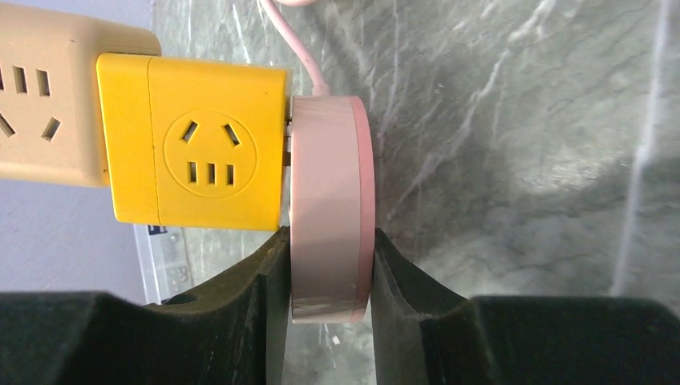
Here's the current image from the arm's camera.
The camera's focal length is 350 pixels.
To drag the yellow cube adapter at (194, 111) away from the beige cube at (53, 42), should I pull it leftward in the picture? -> no
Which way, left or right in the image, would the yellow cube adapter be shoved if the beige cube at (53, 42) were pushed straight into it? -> right
